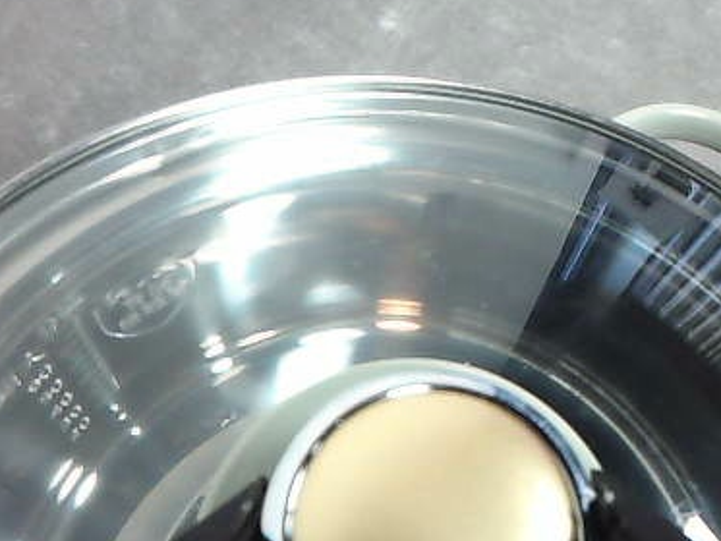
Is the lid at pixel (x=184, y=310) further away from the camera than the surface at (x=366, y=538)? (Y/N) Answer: Y
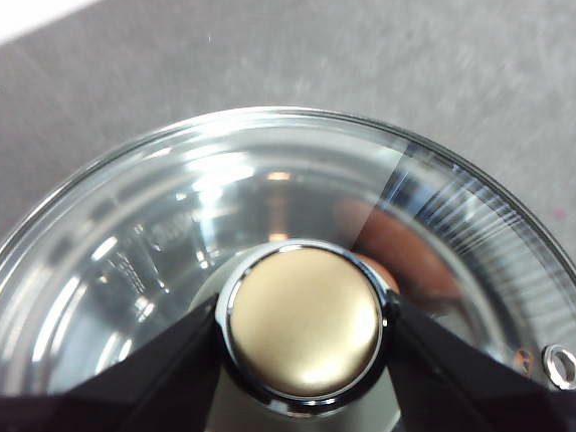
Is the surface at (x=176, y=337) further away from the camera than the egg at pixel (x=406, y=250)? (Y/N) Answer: N
